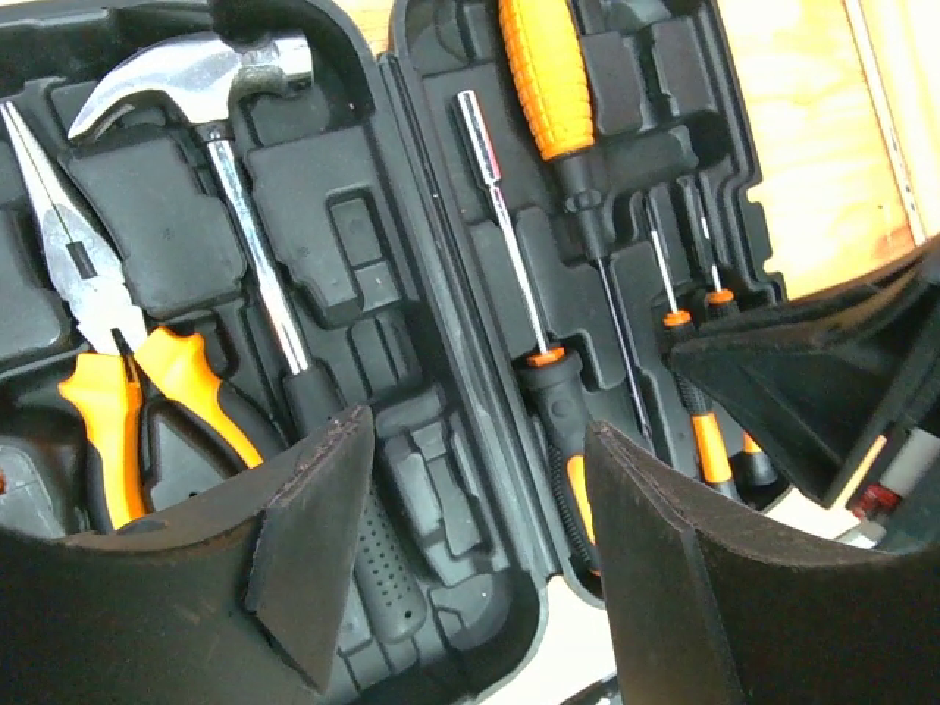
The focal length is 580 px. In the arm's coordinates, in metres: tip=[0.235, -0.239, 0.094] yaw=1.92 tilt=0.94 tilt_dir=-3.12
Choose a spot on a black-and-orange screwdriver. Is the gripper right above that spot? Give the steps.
Black-and-orange screwdriver: pixel (550, 375)
Going straight down, the gripper lands at: (408, 406)
Error right in the picture ≈ 0.051 m
Error up in the picture ≈ 0.011 m
Picture right, in the arm's axes = (cos(yaw), sin(yaw)) = (cos(1.92), sin(1.92)) = (-0.342, 0.940)
Picture up, in the arm's axes = (-sin(yaw), cos(yaw)) = (-0.940, -0.342)
Move = error right × picture right + error up × picture up = 0.051 × (-0.342, 0.940) + 0.011 × (-0.940, -0.342) = (-0.028, 0.044) m
Goal = tip + move = (0.235, -0.239) + (-0.028, 0.044) = (0.207, -0.195) m
Length of the move = √((-0.028)² + 0.044²) = 0.052 m
Lined up (within 0.02 m)? 0.052 ≥ 0.02, so no
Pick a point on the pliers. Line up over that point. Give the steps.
Pliers: pixel (85, 272)
Going straight down, the gripper lands at: (408, 406)
Error right in the picture ≈ -0.098 m
Error up in the picture ≈ 0.040 m
Picture right, in the arm's axes = (cos(yaw), sin(yaw)) = (cos(1.92), sin(1.92)) = (-0.342, 0.940)
Picture up, in the arm's axes = (-sin(yaw), cos(yaw)) = (-0.940, -0.342)
Move = error right × picture right + error up × picture up = -0.098 × (-0.342, 0.940) + 0.040 × (-0.940, -0.342) = (-0.004, -0.106) m
Goal = tip + move = (0.235, -0.239) + (-0.004, -0.106) = (0.231, -0.345) m
Length of the move = √((-0.004)² + (-0.106)²) = 0.106 m
Lined up already (within 0.02 m)? 0.106 ≥ 0.02, so no
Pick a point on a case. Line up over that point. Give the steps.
Case: pixel (387, 238)
Going straight down, the gripper lands at: (408, 406)
Error right in the picture ≈ -0.011 m
Error up in the picture ≈ 0.058 m
Picture right, in the arm's axes = (cos(yaw), sin(yaw)) = (cos(1.92), sin(1.92)) = (-0.342, 0.940)
Picture up, in the arm's axes = (-sin(yaw), cos(yaw)) = (-0.940, -0.342)
Move = error right × picture right + error up × picture up = -0.011 × (-0.342, 0.940) + 0.058 × (-0.940, -0.342) = (-0.051, -0.030) m
Goal = tip + move = (0.235, -0.239) + (-0.051, -0.030) = (0.184, -0.269) m
Length of the move = √((-0.051)² + (-0.030)²) = 0.059 m
Lined up already (within 0.02 m)? 0.059 ≥ 0.02, so no
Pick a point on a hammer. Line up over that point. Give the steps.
Hammer: pixel (197, 72)
Going straight down, the gripper lands at: (408, 406)
Error right in the picture ≈ -0.071 m
Error up in the picture ≈ 0.101 m
Picture right, in the arm's axes = (cos(yaw), sin(yaw)) = (cos(1.92), sin(1.92)) = (-0.342, 0.940)
Picture up, in the arm's axes = (-sin(yaw), cos(yaw)) = (-0.940, -0.342)
Move = error right × picture right + error up × picture up = -0.071 × (-0.342, 0.940) + 0.101 × (-0.940, -0.342) = (-0.071, -0.101) m
Goal = tip + move = (0.235, -0.239) + (-0.071, -0.101) = (0.164, -0.340) m
Length of the move = √((-0.071)² + (-0.101)²) = 0.123 m
Lined up already (within 0.02 m)? 0.123 ≥ 0.02, so no
